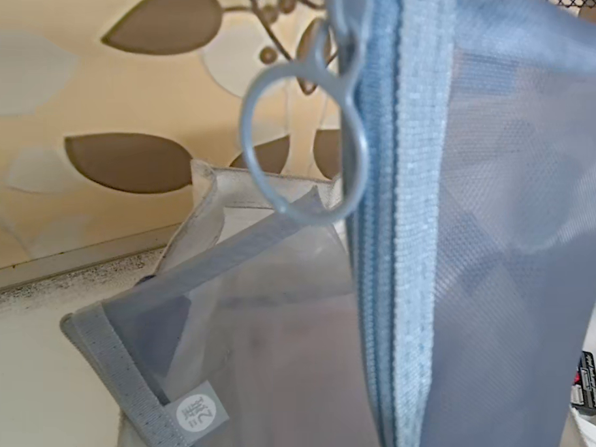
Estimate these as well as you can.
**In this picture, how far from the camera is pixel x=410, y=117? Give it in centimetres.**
7.0 cm

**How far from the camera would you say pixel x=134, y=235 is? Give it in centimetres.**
51.4 cm

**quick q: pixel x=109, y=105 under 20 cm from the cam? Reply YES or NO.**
NO

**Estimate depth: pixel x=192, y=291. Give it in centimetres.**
21.8 cm

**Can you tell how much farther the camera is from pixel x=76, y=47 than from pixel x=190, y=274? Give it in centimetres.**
14.0 cm

